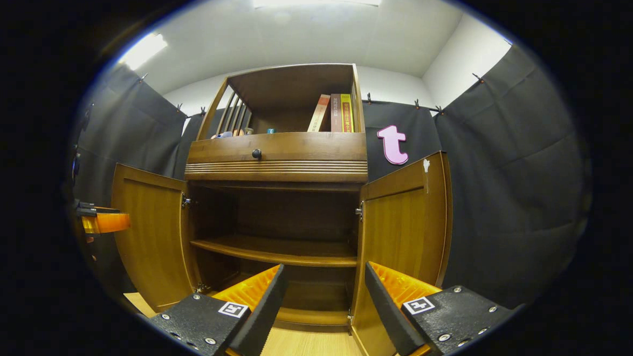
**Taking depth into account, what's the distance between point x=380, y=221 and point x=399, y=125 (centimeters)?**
about 99.9 centimeters

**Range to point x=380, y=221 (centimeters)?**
about 29.4 centimeters

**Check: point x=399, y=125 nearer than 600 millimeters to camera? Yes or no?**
no

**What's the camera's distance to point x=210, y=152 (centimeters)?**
about 46.7 centimeters

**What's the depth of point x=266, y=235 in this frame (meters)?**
about 0.803 meters

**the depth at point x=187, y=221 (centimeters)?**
about 45.3 centimeters

